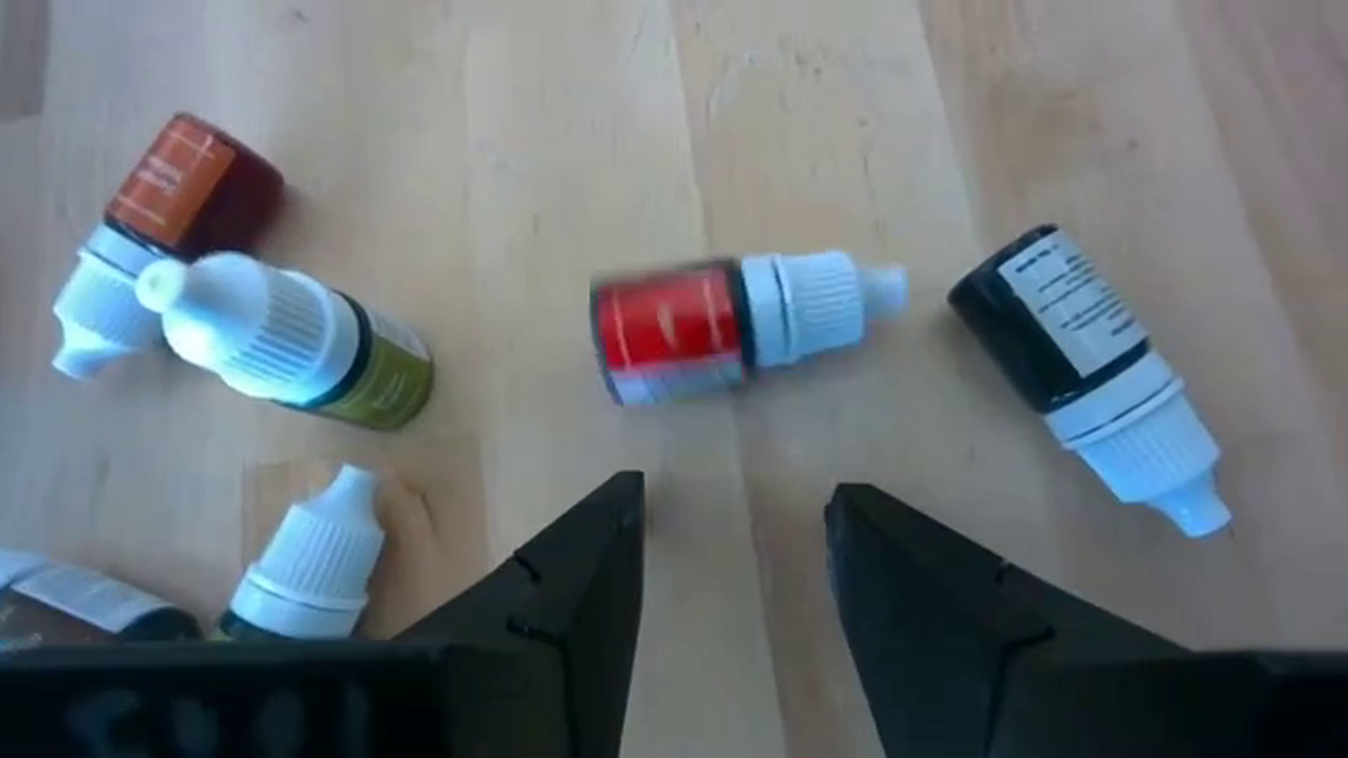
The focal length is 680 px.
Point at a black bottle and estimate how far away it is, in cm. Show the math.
Location: (1079, 363)
Edge pixels: (998, 253), (1216, 532)
Size in pixels = √((1216 − 998)² + (532 − 253)²) = 354 px
True size ≈ 5.2 cm
Distance = focal length × true size ÷ size in pixels = 680 × 5.2 ÷ 354 = 10.0 cm
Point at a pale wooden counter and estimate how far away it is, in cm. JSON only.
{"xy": [845, 85], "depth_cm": 13.5}
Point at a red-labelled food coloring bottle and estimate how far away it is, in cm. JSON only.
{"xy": [725, 327], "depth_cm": 10.3}
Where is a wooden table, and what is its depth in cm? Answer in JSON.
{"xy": [527, 127], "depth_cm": 13.7}
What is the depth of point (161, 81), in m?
0.146
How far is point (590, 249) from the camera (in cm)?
13.0
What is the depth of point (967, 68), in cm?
13.4
